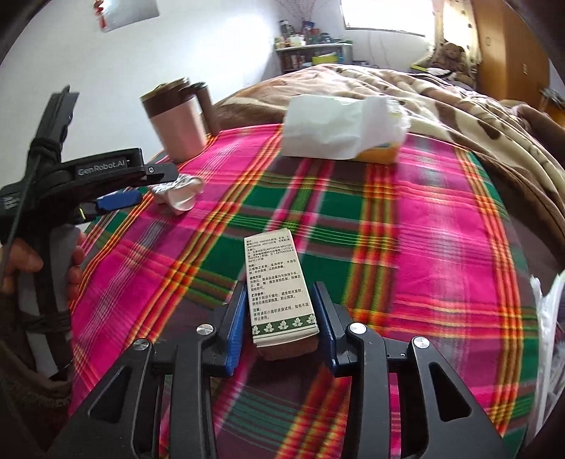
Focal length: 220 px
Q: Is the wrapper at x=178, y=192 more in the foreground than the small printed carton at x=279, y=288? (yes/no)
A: no
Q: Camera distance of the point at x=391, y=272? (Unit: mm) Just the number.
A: 134
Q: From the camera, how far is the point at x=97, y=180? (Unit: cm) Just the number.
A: 10.3
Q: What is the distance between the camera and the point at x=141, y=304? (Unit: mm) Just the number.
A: 155
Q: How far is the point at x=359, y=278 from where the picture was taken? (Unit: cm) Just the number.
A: 13.8
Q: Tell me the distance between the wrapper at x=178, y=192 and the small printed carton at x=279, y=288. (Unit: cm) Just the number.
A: 15.6
